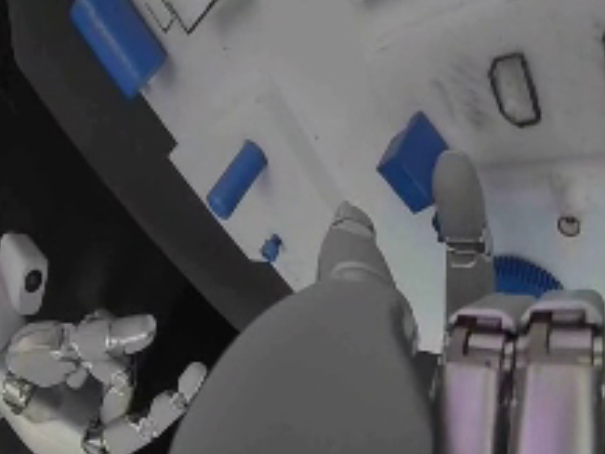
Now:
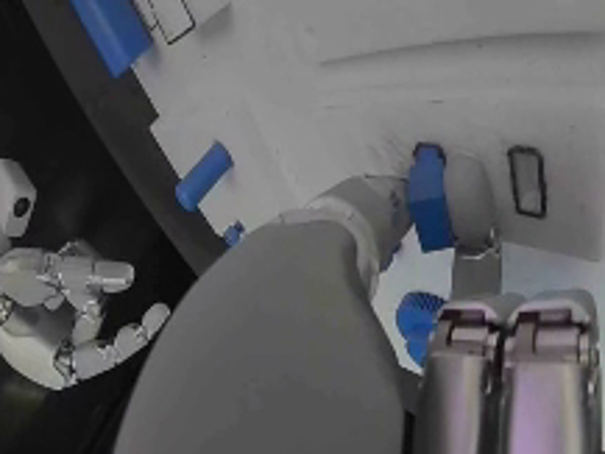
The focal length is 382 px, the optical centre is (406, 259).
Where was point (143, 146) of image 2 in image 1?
[161, 182]
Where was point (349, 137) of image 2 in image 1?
[410, 82]
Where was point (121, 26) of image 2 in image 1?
[130, 41]
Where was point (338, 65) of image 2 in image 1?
out of view
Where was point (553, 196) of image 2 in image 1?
out of view
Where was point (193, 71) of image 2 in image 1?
[213, 72]
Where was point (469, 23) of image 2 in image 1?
out of view
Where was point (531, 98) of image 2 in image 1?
out of view
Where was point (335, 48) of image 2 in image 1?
out of view
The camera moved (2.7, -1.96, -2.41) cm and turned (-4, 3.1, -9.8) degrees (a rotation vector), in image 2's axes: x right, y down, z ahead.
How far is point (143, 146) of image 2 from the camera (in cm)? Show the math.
In image 1: (161, 182)
Lens distortion: too large to triangulate
Depth ≈ 29.1 cm
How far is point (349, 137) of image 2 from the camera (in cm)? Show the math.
In image 1: (410, 82)
Lens distortion: too large to triangulate
Depth ≈ 15.2 cm
